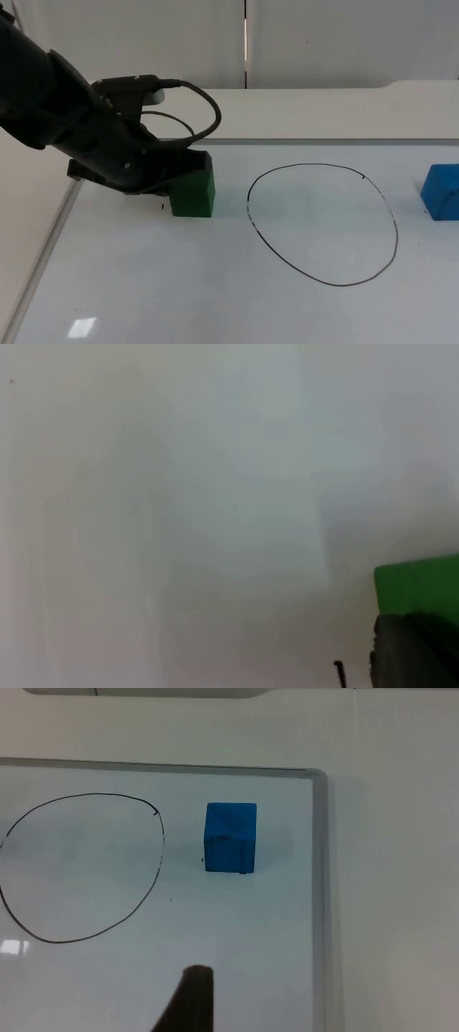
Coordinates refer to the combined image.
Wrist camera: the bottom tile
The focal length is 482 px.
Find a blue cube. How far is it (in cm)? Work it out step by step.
Location: (229, 838)
Edges: (229, 871), (230, 803)
Size in pixels = √((230 - 229)² + (871 - 803)²) = 68 px
Physical size ≈ 6.7 cm
Depth = focal length × physical size / size in pixels = 482 × 6.7 / 68 = 47.5 cm
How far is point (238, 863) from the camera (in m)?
0.461
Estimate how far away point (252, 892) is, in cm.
45.7
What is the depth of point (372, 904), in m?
0.442
